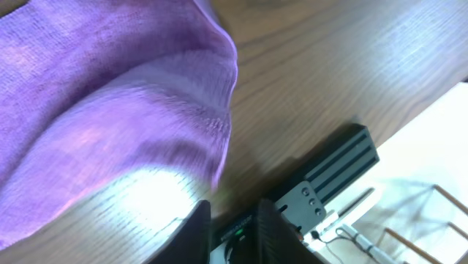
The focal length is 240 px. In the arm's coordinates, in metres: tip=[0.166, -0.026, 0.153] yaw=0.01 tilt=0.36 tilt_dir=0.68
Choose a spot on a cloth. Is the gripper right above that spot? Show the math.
Cloth: pixel (119, 67)
Spot straight below the gripper: (189, 135)
Offset right in the image ≈ -0.060 m
Offset up in the image ≈ 0.066 m
Image right, in the arm's axes = (cos(yaw), sin(yaw)) = (cos(0.01), sin(0.01)) = (1.000, 0.010)
Image up, in the arm's axes = (-sin(yaw), cos(yaw)) = (-0.010, 1.000)
Move = offset right · image right + offset up · image up = -0.060 · (1.000, 0.010) + 0.066 · (-0.010, 1.000) = (-0.061, 0.065) m
New position = tip + move = (0.166, -0.026) + (-0.061, 0.065) = (0.105, 0.039) m
Length of the move = √((-0.061)² + 0.065²) = 0.089 m
Lined up (within 0.02 m)? 0.089 ≥ 0.02, so no
